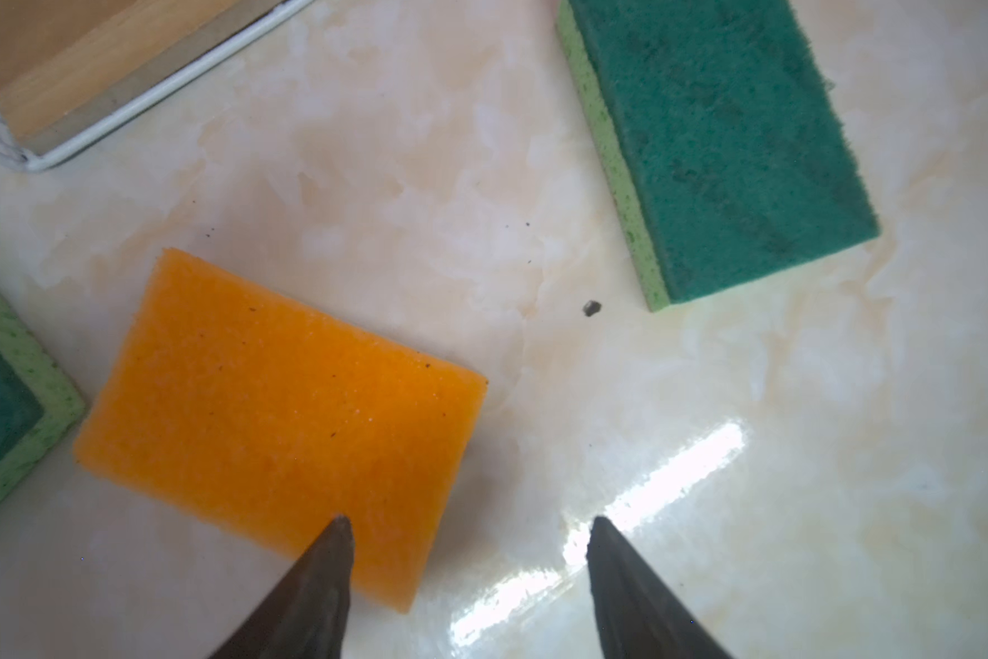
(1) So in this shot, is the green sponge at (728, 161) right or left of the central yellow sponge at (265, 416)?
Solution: right
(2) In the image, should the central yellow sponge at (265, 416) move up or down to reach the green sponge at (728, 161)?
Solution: up
